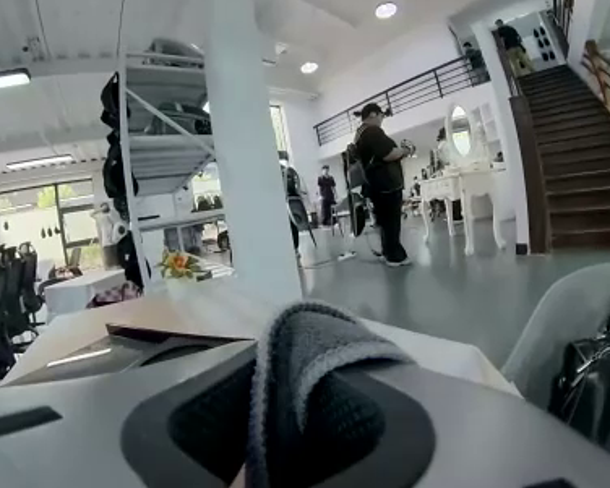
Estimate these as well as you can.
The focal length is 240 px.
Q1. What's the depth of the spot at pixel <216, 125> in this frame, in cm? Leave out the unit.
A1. 109.5

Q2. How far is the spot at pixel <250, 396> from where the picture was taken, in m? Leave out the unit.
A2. 0.091

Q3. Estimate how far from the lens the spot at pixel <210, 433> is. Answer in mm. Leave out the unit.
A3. 70

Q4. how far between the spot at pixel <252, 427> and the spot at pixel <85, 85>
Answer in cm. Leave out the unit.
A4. 374.5

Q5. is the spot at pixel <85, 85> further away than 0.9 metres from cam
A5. yes

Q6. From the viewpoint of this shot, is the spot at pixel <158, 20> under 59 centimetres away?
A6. no

